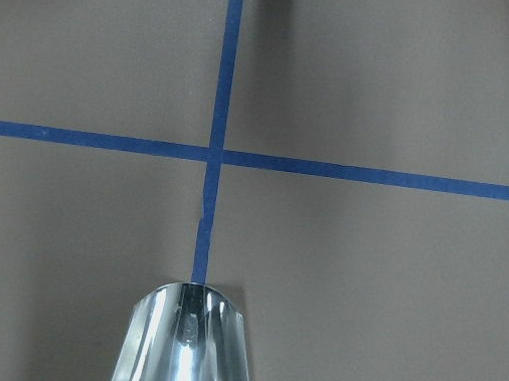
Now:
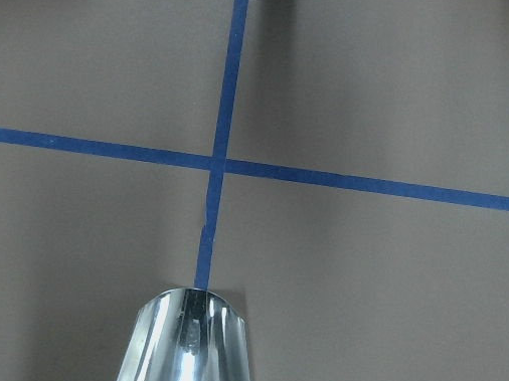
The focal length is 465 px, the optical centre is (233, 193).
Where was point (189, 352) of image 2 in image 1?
[187, 347]
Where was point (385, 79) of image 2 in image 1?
[387, 66]
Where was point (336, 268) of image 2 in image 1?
[337, 261]
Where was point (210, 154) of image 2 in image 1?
[207, 145]
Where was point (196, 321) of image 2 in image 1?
[194, 315]
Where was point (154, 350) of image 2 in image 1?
[151, 345]
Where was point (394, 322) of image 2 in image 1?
[397, 316]
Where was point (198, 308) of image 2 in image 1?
[196, 302]
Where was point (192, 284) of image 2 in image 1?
[189, 279]
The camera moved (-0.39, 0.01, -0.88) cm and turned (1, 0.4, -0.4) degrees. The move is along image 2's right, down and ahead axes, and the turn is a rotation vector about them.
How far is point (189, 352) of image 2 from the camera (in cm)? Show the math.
Same point in image 1: (187, 347)
Lens distortion: small
With the camera's turn undone = (187, 347) rotated by (-1, -0.4, 0.4) degrees = (182, 356)
Disparity in x = 182 - 189 = -7 px, too small to triangulate
Depth ≈ 30.9 cm
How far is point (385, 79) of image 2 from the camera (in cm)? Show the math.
Same point in image 1: (387, 66)
Lens distortion: small
With the camera's turn undone = (387, 66) rotated by (-1, -0.4, 0.4) degrees = (384, 76)
Disparity in y = 76 - 79 = -3 px, too small to triangulate
Depth ≈ 34.1 cm
